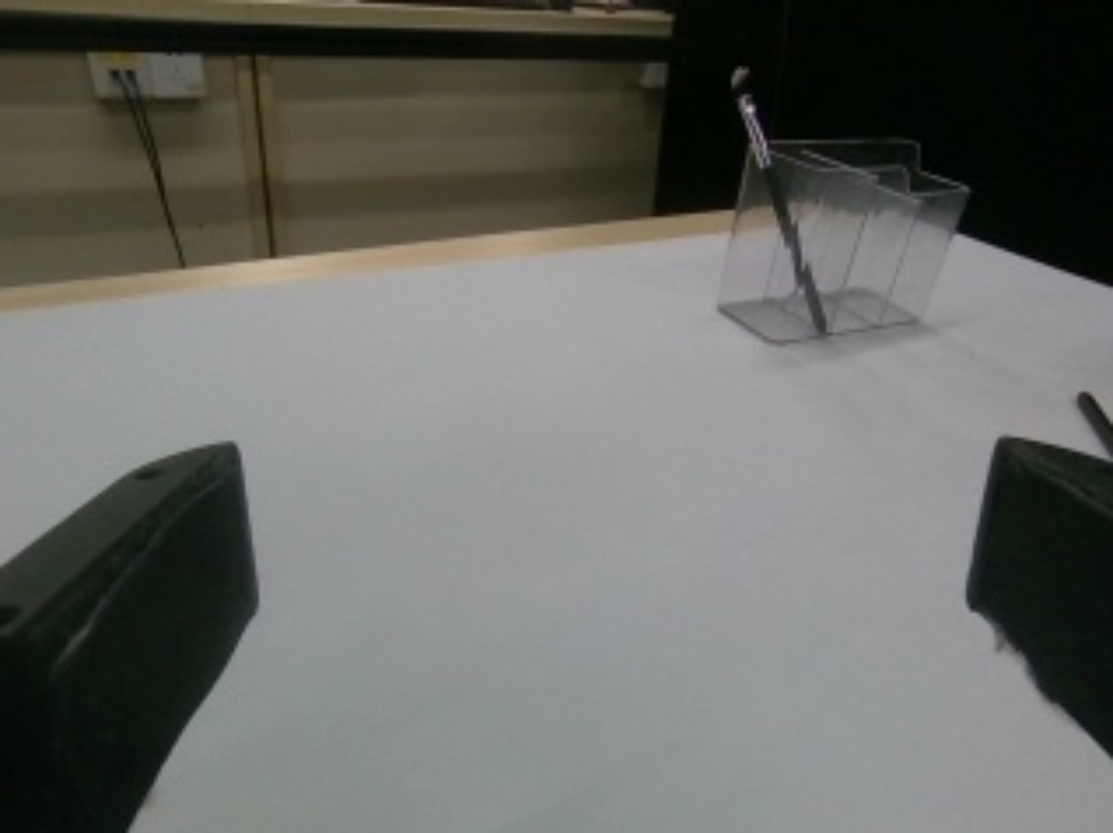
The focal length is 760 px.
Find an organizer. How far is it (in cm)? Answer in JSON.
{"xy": [841, 239], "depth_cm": 41.3}
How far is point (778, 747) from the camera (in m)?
0.21
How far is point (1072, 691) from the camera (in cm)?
7.7
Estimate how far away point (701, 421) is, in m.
0.36
